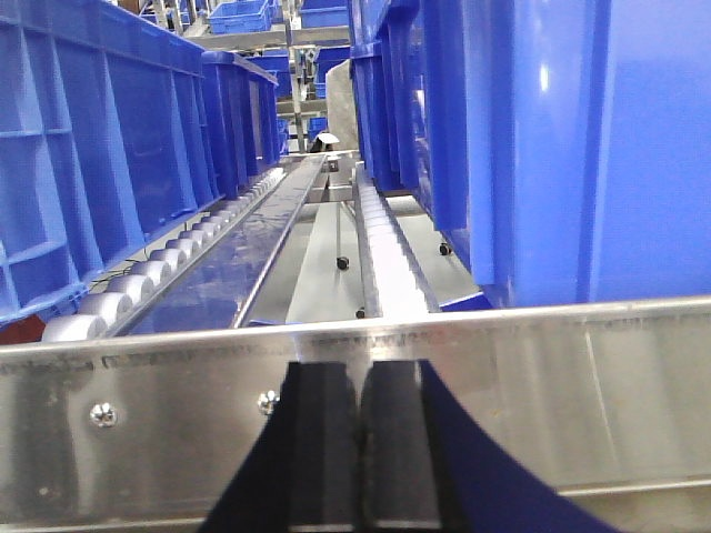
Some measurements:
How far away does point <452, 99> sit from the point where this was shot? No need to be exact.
approx. 26 cm
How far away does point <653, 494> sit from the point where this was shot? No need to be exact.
approx. 21 cm
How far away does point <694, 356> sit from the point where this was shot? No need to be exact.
approx. 21 cm
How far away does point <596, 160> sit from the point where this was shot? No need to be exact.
approx. 20 cm
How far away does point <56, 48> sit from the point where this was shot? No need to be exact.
approx. 28 cm
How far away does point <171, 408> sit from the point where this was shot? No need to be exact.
approx. 19 cm
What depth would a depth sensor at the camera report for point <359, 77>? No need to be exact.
approx. 69 cm
